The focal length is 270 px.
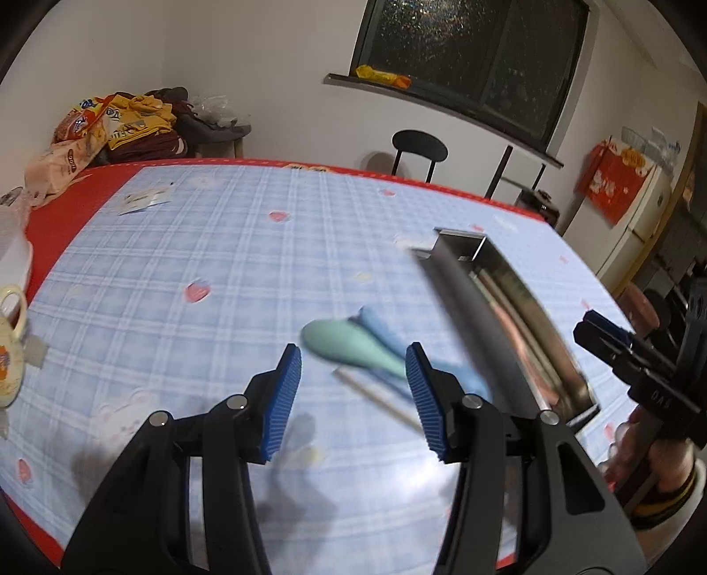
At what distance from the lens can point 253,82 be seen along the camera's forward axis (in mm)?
866

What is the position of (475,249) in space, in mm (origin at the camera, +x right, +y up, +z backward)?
(178, 50, -366)

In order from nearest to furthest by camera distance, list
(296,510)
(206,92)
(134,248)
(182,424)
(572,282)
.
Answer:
(182,424) → (296,510) → (134,248) → (572,282) → (206,92)

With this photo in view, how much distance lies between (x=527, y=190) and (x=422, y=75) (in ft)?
2.741

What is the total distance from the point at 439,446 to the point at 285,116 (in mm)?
1271

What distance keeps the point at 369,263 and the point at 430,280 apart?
0.251 ft

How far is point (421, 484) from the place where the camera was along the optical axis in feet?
0.489

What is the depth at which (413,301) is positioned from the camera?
28.5cm

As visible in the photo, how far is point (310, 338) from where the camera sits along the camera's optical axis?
0.216m

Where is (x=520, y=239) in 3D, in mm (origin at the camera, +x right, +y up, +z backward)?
(357, 94, -498)

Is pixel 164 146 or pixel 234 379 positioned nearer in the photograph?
pixel 234 379

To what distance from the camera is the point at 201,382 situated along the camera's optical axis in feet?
0.556

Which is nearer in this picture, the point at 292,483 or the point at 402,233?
the point at 292,483

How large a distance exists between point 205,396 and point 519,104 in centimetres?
193.0

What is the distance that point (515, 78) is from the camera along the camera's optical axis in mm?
1047

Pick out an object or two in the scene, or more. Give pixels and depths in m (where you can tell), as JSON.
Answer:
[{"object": "tray", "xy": [486, 310], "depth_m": 0.245}, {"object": "blue spoon", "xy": [380, 330], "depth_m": 0.231}, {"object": "mint green spoon", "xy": [349, 343], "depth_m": 0.209}, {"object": "wooden chopstick", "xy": [375, 400], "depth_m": 0.194}, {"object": "cup", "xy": [11, 345]}, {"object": "black chair", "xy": [420, 148], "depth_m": 1.036}]

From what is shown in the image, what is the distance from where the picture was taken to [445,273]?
12.60 inches

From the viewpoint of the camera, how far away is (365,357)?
0.209 metres
